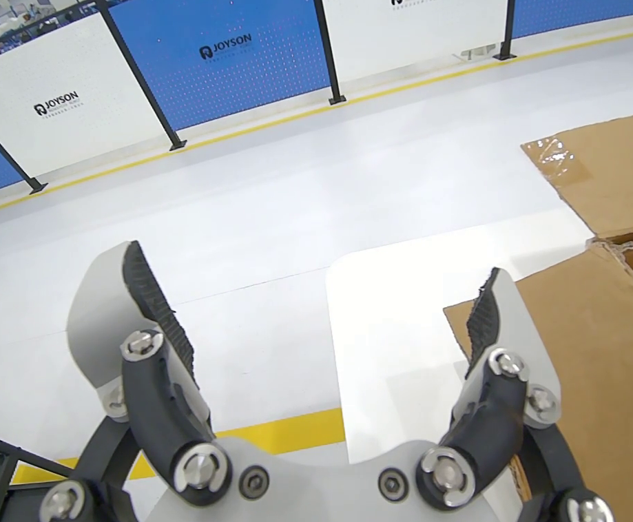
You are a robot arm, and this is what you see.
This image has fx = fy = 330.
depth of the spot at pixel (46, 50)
2.26 metres
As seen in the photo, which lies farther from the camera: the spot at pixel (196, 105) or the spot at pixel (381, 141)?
the spot at pixel (196, 105)
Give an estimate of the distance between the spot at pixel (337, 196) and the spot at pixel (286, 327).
0.84 metres
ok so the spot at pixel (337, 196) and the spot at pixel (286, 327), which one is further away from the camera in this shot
the spot at pixel (337, 196)
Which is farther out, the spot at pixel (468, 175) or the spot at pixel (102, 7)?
the spot at pixel (102, 7)
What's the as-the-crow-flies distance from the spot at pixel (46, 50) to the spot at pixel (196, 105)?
1.10 metres
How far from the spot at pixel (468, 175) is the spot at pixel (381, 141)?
0.66 metres
